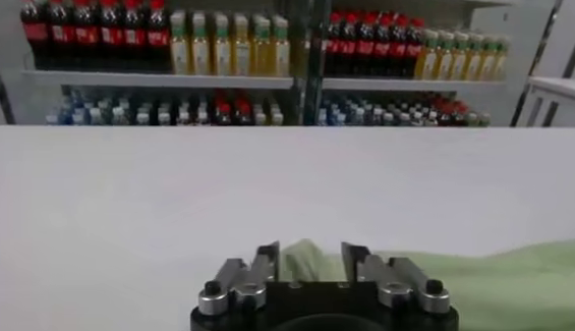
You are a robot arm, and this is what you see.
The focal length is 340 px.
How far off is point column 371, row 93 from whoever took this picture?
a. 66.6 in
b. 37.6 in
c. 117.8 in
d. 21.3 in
a. 66.6 in
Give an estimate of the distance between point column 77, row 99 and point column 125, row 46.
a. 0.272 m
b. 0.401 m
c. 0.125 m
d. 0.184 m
b. 0.401 m
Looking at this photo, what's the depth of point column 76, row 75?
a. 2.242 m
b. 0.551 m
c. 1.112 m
c. 1.112 m
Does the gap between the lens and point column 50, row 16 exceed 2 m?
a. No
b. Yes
a. No
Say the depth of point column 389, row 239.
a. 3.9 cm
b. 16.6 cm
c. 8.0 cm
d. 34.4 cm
d. 34.4 cm
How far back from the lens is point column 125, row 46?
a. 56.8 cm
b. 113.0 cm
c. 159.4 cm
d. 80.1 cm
b. 113.0 cm
